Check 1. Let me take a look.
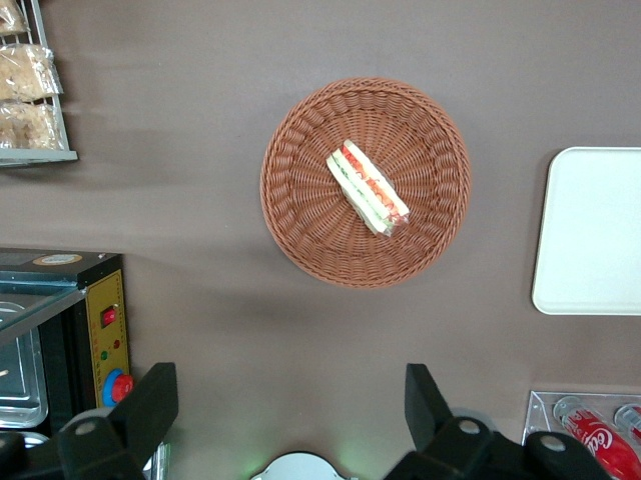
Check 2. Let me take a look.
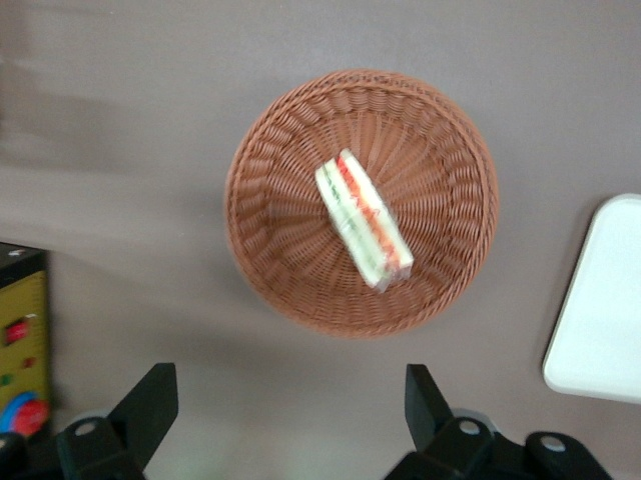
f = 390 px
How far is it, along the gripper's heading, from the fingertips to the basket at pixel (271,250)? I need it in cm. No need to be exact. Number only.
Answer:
31
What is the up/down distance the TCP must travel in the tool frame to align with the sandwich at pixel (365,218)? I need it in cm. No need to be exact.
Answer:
4 up
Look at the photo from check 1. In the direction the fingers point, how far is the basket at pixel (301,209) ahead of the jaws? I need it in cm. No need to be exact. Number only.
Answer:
44
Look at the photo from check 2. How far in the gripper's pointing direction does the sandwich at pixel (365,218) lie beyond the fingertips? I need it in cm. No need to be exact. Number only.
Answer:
23
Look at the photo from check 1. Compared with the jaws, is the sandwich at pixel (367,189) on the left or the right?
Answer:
right
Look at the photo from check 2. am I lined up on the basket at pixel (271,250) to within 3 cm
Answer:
No
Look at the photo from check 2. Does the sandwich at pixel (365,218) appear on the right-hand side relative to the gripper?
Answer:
Yes
